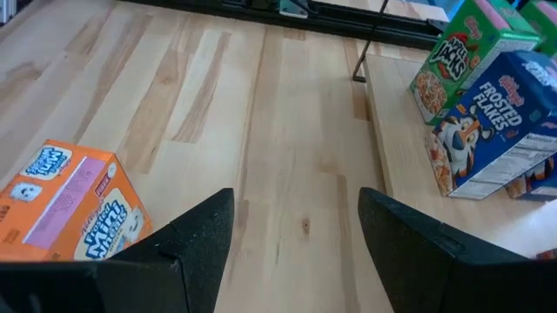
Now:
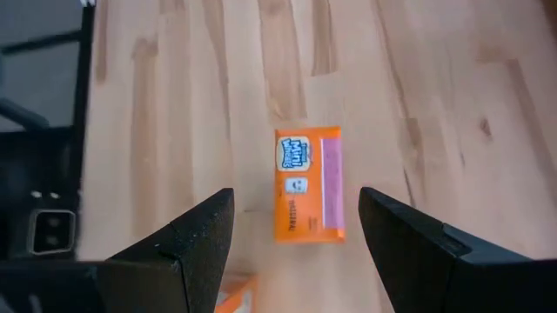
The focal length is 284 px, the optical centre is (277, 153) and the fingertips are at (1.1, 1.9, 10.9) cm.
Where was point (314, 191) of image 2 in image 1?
[40, 203]
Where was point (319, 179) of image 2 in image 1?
[54, 193]
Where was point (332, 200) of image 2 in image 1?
[51, 217]
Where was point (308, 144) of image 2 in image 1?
[68, 158]
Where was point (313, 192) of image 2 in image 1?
[38, 204]
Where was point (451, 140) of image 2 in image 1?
[273, 229]
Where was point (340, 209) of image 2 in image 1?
[56, 228]
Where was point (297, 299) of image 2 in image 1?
out of view
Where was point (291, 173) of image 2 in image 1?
[30, 179]
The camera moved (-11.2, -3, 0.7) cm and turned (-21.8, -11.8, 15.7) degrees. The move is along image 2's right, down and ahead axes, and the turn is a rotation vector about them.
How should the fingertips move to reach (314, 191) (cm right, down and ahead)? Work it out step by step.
Same point in image 1: (40, 203)
Lens distortion: small
Without the rotation = (40, 203) rotated by (21.8, 11.8, -15.7) degrees = (135, 141)
Parallax in x = 135 - 314 = -179 px
Pixels from centre = 135 - 277 = -142 px
Depth = (focal length × move right - pixels from centre × move ahead) / parallax = (284 × (-11.2) - (-142) × 0.7) / (-179) = (-3180.8 - (-99.4)) / (-179) = -3081.4 / (-179) = 17.2 cm
Right of the camera = (x - centre x) × depth / focal length = (314 - 277) × 17.2 / 284 = 2.2 cm
Down from the camera = (y - centre y) × depth / focal length = (191 - 153) × 17.2 / 284 = 2.3 cm
From the fingertips = (right, down, depth) - fingertips = (2.2, 2.3, 17.2) - (1.1, 1.9, 10.9) = (1.1, 0.4, 6.3) cm
Between the fingers? no
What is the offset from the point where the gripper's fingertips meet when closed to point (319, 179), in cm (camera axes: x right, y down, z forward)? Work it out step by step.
Same point in image 1: (54, 193)
Lens distortion: small
Without the rotation = (54, 193) rotated by (21.8, 11.8, -15.7) degrees = (141, 131)
Parallax in x = 141 - 319 = -178 px
Pixels from centre = 141 - 277 = -136 px
Depth = (focal length × move right - pixels from centre × move ahead) / parallax = (284 × (-11.2) - (-136) × 0.7) / (-178) = (-3180.8 - (-95.2)) / (-178) = -3085.6 / (-178) = 17.3 cm
Right of the camera = (x - centre x) × depth / focal length = (319 - 277) × 17.3 / 284 = 2.6 cm
Down from the camera = (y - centre y) × depth / focal length = (179 - 153) × 17.3 / 284 = 1.6 cm
From the fingertips = (right, down, depth) - fingertips = (2.6, 1.6, 17.3) - (1.1, 1.9, 10.9) = (1.5, -0.3, 6.4) cm
Between the fingers? no
